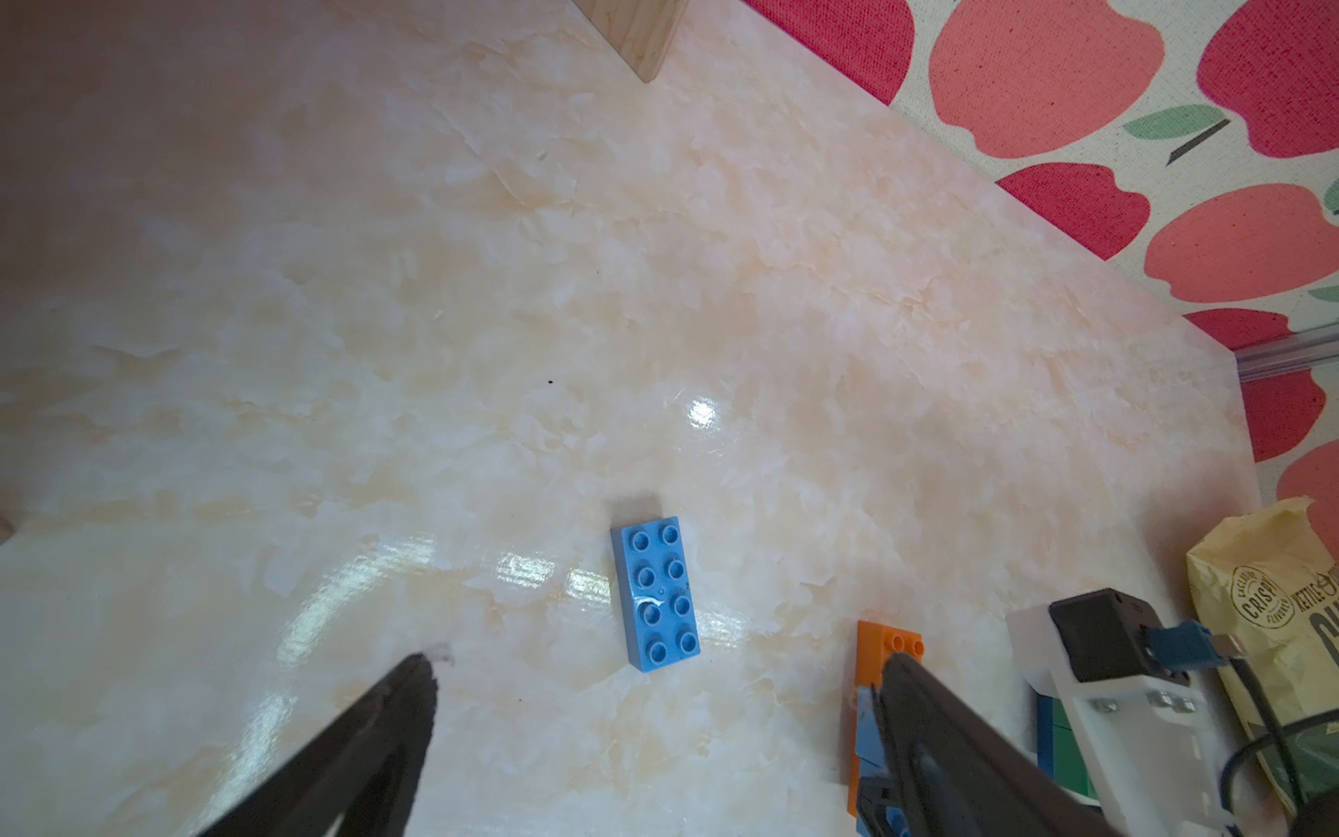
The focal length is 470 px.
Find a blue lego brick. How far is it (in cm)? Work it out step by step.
Location: (657, 608)
Endpoints: (621, 600), (690, 589)
Size in the image = sqrt((690 - 621)^2 + (600 - 589)^2) = 70 px
Actual size ≈ 3.5 cm
Distance = focal length * actual size / size in the image = 470 * 3.5 / 70 = 23.5 cm
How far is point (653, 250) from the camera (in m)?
0.298
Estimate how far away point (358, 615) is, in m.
0.199
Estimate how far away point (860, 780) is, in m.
0.250
